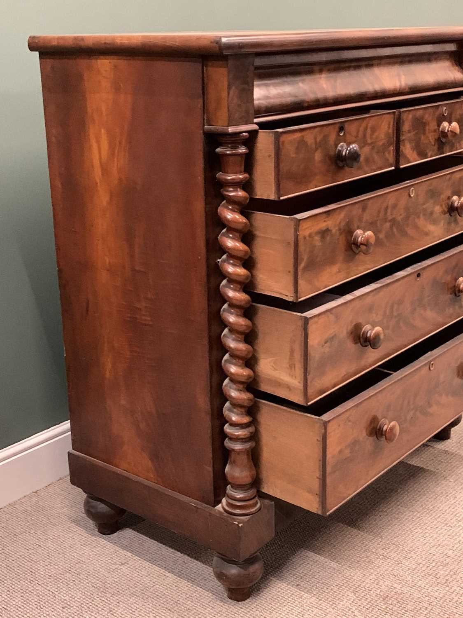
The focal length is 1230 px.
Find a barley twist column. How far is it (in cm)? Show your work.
Pixel: (238, 331)
Edges: (231, 136), (240, 513)
Apparent size = sqrt((240 - 231)^2 + (513 - 136)^2) = 377 px
Physical size: about 86.5 cm
Depth = focal length * physical size / apparent size = 1230 * 86.5 / 377 = 282.2 cm
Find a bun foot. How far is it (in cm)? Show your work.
Pixel: (238, 574)
Edges: (215, 577), (261, 573)
Apparent size = sqrt((261 - 215)^2 + (577 - 573)^2) = 46 px
Physical size: about 11.3 cm
Depth = focal length * physical size / apparent size = 1230 * 11.3 / 46 = 302.2 cm
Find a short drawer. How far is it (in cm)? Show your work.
Pixel: (320, 154)
Edges: (250, 173), (394, 134)
Apparent size = sqrt((394 - 250)^2 + (173 - 134)^2) = 149 px
Physical size: about 33.7 cm
Depth = focal length * physical size / apparent size = 1230 * 33.7 / 149 = 278.2 cm
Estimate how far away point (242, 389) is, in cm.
287.3
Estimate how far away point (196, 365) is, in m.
2.904
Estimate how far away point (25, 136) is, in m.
3.384
